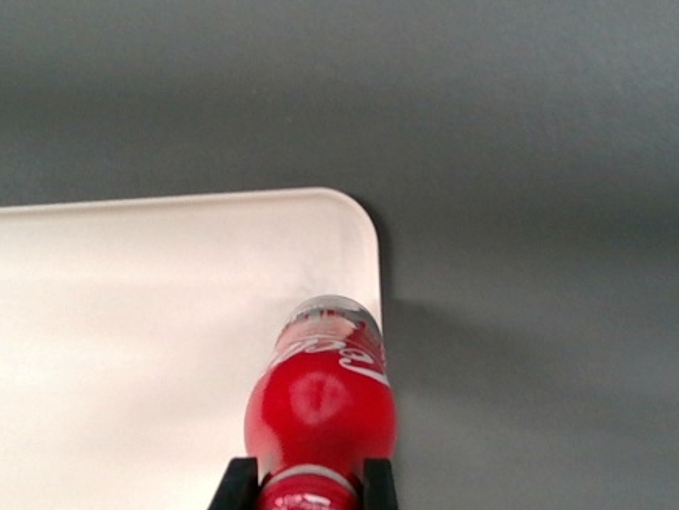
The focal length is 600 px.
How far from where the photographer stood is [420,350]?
35.4 cm

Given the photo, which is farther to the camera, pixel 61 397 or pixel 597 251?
pixel 61 397

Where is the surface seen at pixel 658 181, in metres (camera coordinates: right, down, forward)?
(0.179, -0.041, 0.336)

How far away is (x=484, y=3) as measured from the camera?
341 millimetres

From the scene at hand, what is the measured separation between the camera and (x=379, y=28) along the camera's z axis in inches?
13.67

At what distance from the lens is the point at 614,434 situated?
0.345 meters

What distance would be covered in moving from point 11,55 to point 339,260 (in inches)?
9.33

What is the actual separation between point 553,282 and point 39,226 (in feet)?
1.030

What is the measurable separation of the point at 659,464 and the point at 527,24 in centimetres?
26.5

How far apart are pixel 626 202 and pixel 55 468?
388 millimetres

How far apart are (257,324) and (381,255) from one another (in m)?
0.085

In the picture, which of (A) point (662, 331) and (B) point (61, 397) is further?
(B) point (61, 397)

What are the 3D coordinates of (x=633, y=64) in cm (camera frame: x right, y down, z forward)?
(16.2, -10.5, 33.5)

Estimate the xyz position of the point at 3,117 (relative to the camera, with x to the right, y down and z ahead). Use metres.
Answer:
(-0.207, -0.085, 0.372)

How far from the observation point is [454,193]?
348 mm

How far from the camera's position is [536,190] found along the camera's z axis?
0.343m

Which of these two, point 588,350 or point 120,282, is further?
point 120,282

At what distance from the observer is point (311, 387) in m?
0.168

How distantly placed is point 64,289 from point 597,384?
1.079ft

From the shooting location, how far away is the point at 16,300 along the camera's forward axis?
377mm

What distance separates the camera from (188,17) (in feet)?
1.174
